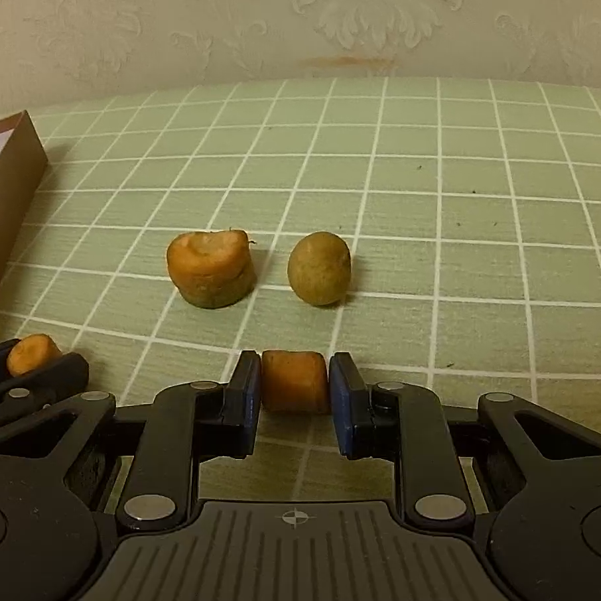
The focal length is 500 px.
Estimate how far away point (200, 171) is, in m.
0.29
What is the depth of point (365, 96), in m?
0.33
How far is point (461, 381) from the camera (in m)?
0.17
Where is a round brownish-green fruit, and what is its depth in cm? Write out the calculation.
Location: (320, 276)
Opposite edges: (319, 231), (319, 307)
Size in the image = 307 - 231 = 76 px
True size ≈ 3.0 cm
Depth = focal length × true size / size in the image = 500 × 3.0 / 76 = 19.7 cm
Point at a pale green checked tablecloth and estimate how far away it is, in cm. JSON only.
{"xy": [495, 251], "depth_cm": 20.8}
